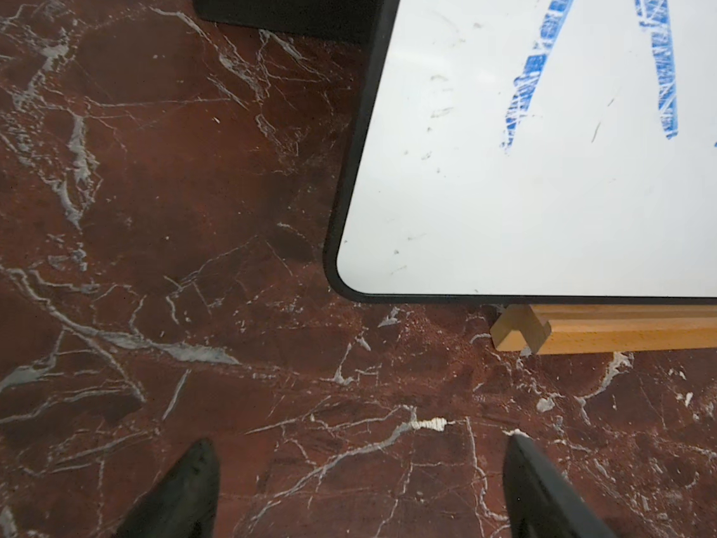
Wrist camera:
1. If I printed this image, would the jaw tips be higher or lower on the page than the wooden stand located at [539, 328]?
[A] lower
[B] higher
A
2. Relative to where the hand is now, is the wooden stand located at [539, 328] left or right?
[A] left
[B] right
B
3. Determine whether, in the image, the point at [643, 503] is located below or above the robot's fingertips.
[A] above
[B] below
B
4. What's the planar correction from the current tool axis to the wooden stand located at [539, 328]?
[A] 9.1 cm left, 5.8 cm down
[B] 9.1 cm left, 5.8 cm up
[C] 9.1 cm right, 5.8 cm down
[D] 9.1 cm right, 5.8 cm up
C
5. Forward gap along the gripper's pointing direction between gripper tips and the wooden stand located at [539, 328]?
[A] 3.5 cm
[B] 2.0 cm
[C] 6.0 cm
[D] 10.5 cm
D
